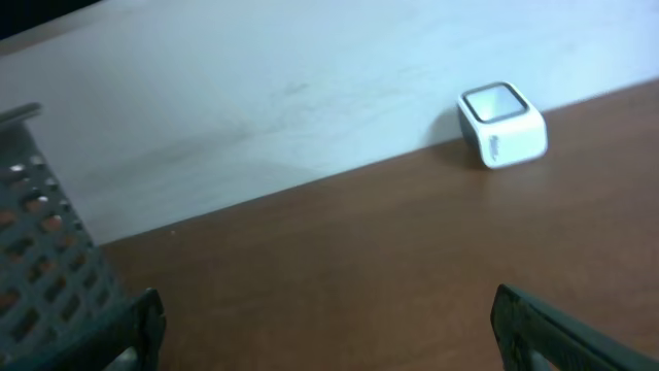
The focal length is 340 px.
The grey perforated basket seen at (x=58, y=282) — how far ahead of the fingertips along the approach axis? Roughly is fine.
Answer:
15 centimetres.
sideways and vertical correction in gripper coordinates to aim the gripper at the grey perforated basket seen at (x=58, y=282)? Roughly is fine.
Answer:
Left by 23 centimetres and down by 13 centimetres.
